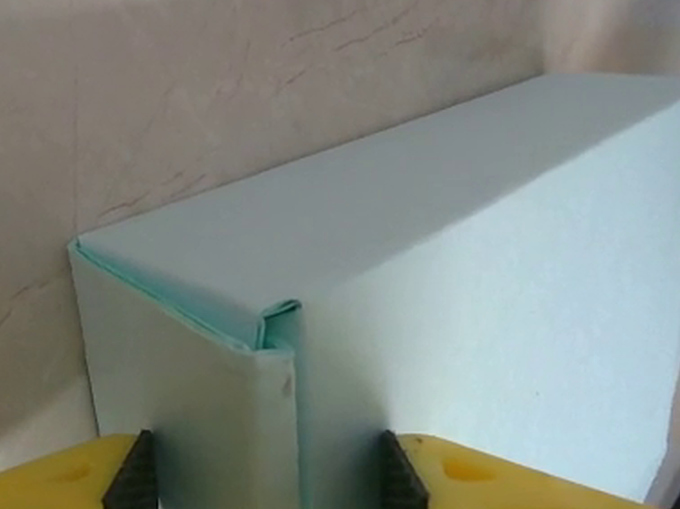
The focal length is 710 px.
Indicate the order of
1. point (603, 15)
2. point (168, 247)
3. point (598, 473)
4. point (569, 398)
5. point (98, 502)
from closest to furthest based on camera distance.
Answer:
point (98, 502), point (168, 247), point (569, 398), point (598, 473), point (603, 15)

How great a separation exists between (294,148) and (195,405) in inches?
2.36

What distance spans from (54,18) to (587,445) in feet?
0.452

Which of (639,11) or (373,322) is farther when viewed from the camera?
(639,11)

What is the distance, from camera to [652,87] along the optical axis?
0.559ft

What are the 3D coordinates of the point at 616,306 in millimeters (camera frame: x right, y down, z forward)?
(57, 11, 154)

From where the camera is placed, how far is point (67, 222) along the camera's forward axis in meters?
0.095

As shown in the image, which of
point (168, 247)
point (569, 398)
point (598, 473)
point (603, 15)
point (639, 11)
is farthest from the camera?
point (639, 11)

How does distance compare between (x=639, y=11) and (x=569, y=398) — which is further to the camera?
(x=639, y=11)

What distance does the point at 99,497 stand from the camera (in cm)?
7.1

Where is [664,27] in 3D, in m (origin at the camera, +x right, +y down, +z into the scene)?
(0.122, -0.086, 0.274)

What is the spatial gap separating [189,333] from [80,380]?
35 mm

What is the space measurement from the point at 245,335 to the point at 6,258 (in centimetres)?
3.7

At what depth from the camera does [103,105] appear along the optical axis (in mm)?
95

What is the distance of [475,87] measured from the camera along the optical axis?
0.570 ft

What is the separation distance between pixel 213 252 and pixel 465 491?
0.131 feet

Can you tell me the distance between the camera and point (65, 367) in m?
0.101

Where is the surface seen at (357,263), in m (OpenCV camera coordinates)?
(0.002, 0.001, 0.085)

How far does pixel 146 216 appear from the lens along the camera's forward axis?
0.337ft

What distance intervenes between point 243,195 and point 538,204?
1.84 inches

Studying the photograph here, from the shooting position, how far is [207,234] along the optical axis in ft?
0.311

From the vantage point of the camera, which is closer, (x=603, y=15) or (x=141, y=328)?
(x=141, y=328)

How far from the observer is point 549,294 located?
0.126 m
